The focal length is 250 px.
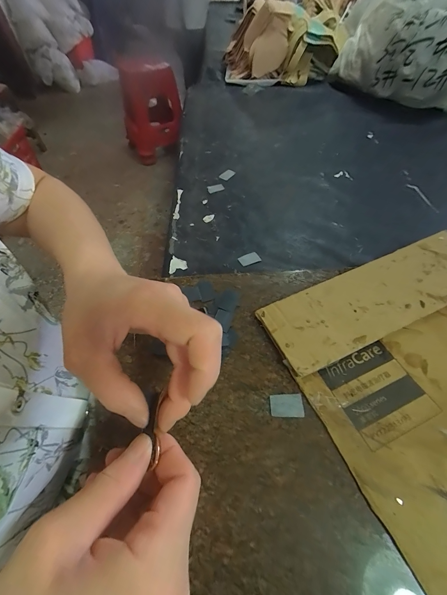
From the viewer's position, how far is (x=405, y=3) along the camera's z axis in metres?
0.537

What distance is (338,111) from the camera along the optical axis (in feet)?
2.060

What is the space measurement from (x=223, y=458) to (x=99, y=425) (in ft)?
0.380

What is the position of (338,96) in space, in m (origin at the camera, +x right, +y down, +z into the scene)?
(0.316, -0.554, 0.684)

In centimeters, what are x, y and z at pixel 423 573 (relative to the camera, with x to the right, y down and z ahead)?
(13.2, 18.3, 17.6)

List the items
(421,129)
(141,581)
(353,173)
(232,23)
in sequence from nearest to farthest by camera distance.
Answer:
(141,581) → (353,173) → (421,129) → (232,23)

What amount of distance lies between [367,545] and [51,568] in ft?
0.663

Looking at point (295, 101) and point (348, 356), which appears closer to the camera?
point (348, 356)

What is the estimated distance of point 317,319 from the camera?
26.8 centimetres

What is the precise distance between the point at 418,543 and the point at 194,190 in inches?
19.18

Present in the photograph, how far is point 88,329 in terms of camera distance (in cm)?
14.8

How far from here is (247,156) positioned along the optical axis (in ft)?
1.662

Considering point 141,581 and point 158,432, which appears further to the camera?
point 158,432

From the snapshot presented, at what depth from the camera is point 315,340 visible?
259 mm

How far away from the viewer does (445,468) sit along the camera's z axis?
0.203m

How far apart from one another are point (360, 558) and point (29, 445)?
0.251 meters

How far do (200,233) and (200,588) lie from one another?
0.369 meters

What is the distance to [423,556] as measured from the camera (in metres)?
0.179

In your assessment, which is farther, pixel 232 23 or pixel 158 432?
pixel 232 23

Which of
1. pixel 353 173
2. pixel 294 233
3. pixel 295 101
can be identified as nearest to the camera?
pixel 294 233

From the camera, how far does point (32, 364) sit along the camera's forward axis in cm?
20.5

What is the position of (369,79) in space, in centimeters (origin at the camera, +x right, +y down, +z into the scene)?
(37.0, -55.6, 63.3)

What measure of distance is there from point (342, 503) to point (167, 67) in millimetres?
2224
